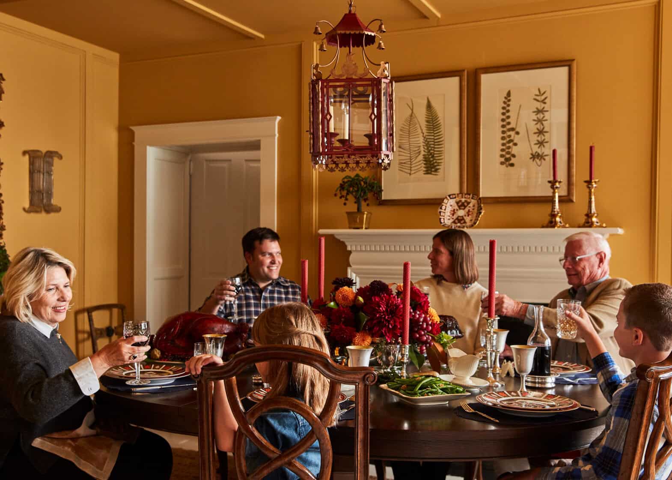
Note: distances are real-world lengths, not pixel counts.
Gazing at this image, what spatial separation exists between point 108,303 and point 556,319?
11.9 feet

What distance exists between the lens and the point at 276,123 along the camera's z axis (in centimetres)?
478

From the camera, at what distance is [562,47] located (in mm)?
4062

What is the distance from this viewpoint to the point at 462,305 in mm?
3254

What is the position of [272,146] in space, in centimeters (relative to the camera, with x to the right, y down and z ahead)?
(-44, -65, 479)

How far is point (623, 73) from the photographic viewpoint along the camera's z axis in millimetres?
3932

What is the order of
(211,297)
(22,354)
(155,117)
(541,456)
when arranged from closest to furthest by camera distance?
(22,354) → (541,456) → (211,297) → (155,117)

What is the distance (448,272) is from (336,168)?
1185mm

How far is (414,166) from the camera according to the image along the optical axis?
4.41 metres

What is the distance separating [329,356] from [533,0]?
131 inches

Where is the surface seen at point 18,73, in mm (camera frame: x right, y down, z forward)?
(-2086, -1089, 4512)

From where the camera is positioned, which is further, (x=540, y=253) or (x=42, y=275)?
(x=540, y=253)

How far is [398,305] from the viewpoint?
6.84ft

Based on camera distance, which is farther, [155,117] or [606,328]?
[155,117]

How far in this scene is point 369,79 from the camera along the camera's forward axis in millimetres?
2193

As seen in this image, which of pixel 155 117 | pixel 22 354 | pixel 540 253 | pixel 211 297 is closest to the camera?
pixel 22 354

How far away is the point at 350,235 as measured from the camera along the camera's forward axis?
4.45 m

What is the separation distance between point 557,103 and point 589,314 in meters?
1.72

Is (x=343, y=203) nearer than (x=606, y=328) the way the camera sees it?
No

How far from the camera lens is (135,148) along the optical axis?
5.23m

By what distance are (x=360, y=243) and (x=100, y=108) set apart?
7.46 feet

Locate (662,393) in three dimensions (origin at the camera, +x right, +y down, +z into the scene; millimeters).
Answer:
(745, 349, 1568)

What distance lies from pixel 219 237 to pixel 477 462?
10.8ft
